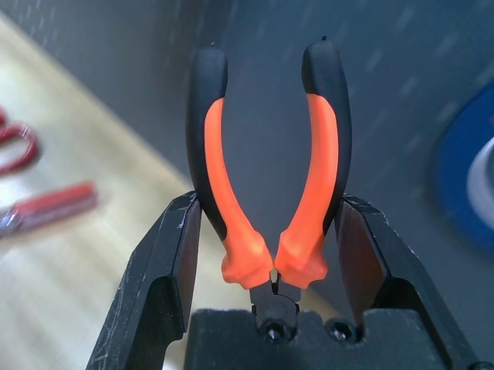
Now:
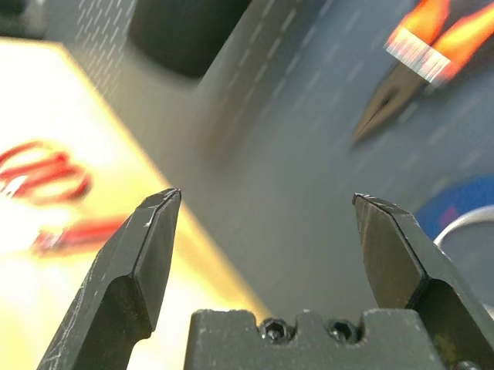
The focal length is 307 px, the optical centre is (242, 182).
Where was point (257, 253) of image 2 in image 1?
[249, 196]
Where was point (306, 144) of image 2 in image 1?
[291, 53]
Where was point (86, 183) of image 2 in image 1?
[36, 148]
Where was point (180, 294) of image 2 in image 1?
hidden
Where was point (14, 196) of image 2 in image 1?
out of view
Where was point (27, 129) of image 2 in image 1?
out of view
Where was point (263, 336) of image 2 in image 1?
on the gripper
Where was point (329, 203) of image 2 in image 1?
hidden
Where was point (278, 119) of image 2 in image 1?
[250, 24]
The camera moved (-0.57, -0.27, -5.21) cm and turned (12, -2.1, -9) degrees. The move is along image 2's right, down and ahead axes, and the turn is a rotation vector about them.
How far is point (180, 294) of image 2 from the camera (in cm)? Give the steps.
Same point in image 1: hidden, so can't triangulate
Depth by eye: about 32.1 cm
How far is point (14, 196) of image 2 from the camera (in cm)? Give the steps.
Same point in image 1: out of view, so can't triangulate
Depth by eye: about 32.2 cm
